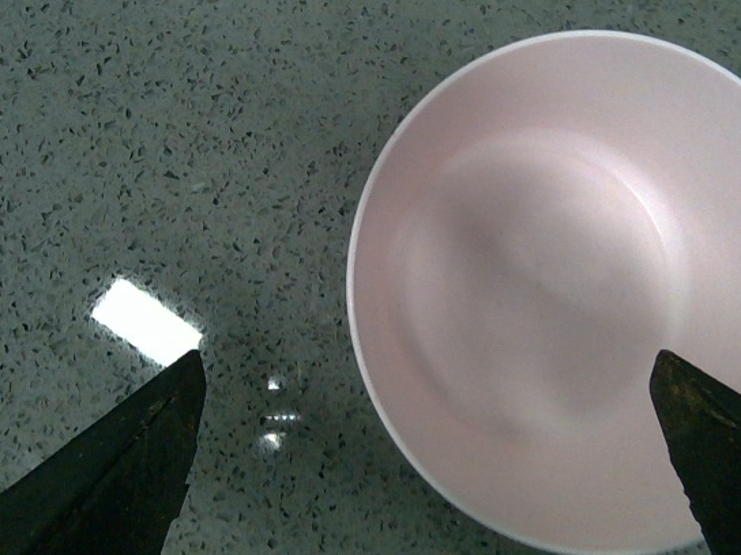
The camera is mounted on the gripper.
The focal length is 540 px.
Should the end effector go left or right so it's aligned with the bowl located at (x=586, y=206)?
right
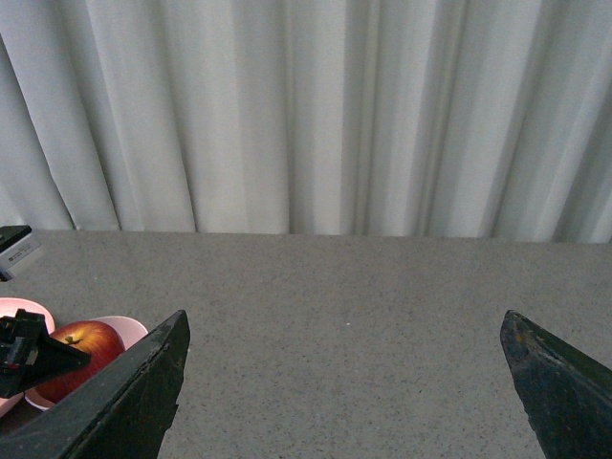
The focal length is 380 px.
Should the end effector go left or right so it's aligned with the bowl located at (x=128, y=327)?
left
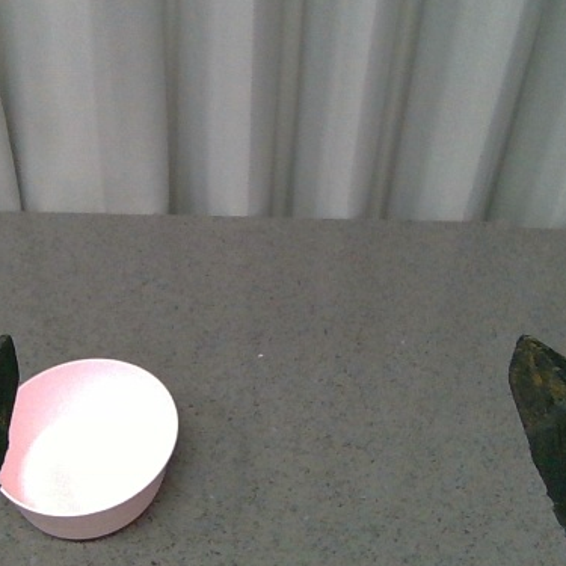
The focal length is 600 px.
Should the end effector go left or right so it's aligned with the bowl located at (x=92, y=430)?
left
